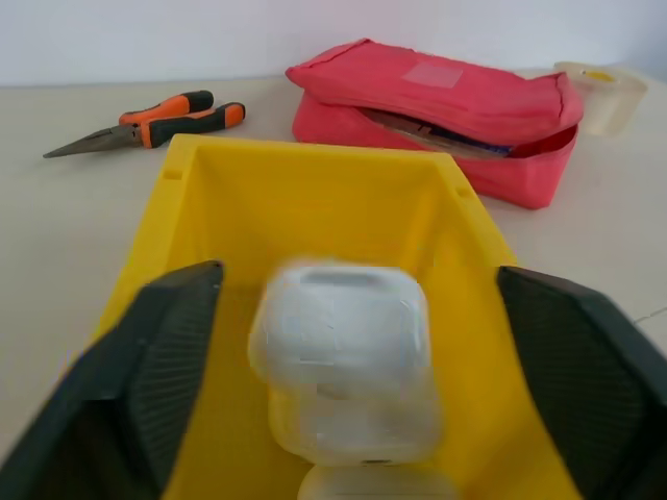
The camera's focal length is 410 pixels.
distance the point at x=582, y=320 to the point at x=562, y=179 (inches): 14.0
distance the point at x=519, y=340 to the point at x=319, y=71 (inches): 13.1
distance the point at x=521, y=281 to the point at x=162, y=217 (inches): 4.1
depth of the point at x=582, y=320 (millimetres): 68
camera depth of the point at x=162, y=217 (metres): 0.129
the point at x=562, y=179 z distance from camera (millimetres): 373
